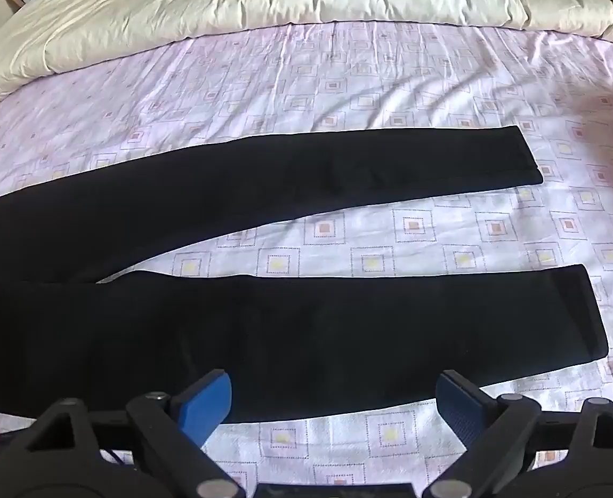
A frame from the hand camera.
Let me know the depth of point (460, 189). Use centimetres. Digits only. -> 40.4
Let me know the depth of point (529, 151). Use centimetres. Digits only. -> 42.6
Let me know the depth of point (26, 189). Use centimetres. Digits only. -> 46.5
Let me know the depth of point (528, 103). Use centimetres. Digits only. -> 48.0
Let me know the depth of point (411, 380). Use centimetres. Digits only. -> 30.5
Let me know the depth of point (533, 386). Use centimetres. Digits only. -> 28.4
